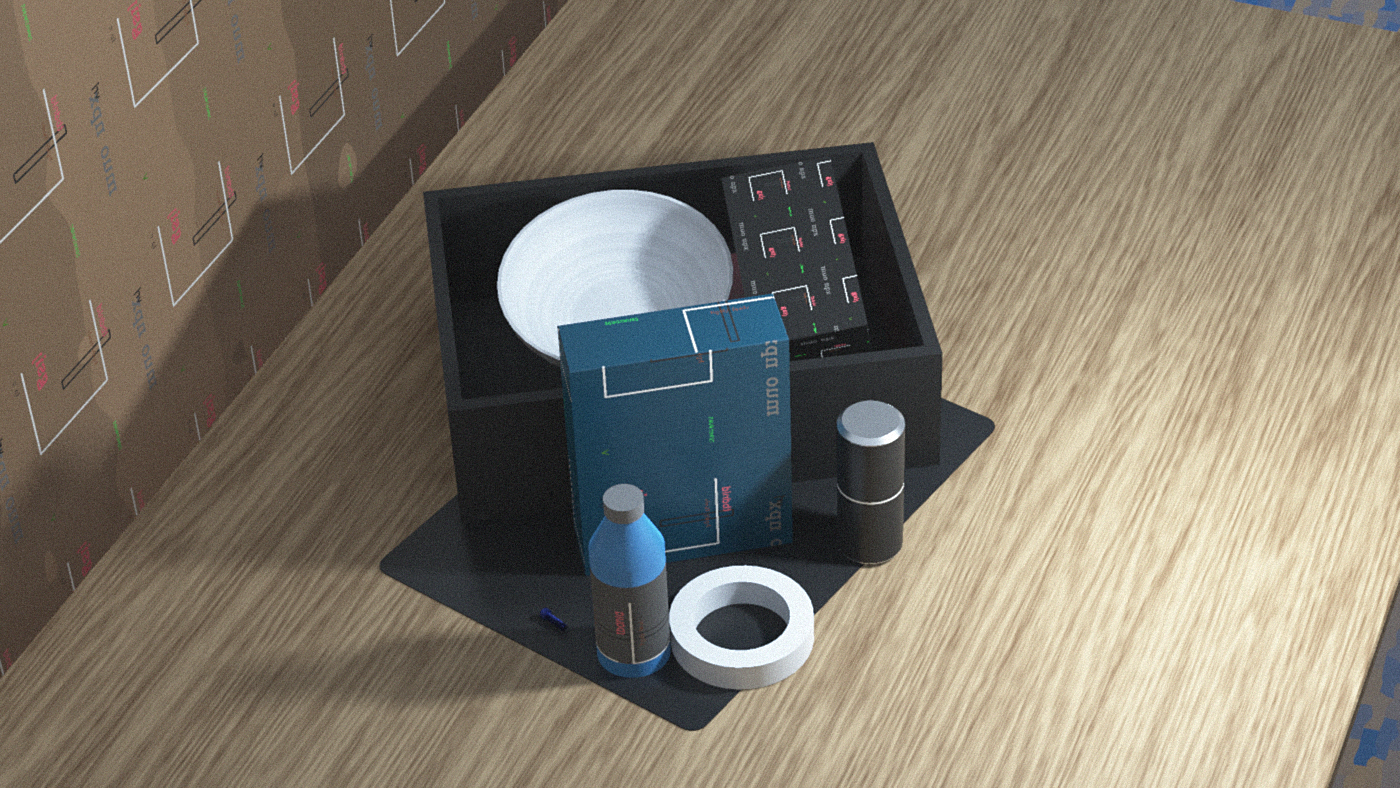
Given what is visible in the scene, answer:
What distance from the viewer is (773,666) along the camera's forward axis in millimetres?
2177

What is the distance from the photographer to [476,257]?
99.62 inches

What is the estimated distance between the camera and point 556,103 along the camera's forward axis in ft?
9.197

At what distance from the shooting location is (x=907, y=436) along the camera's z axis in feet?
7.710

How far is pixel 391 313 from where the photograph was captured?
255.8 centimetres

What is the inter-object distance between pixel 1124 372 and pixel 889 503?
324 millimetres

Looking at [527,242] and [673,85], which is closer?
[527,242]

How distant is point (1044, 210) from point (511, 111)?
53.7 cm

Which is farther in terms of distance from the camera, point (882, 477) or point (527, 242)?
point (527, 242)

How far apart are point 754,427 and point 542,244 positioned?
310mm

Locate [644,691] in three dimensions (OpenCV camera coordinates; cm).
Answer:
(-4.3, 22.8, 218.8)

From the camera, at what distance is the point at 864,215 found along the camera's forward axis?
2547 millimetres

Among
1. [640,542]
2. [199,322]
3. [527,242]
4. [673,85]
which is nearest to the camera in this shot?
[640,542]

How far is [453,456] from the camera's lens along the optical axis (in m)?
2.295

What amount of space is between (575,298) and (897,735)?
50.5cm

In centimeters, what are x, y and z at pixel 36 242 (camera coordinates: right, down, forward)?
(-53.4, -12.2, 229.6)

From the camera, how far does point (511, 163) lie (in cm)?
272.8

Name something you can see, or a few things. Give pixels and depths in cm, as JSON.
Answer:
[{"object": "box", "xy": [683, 423], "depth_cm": 220.4}, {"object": "bolt", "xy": [552, 619], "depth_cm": 224.1}]
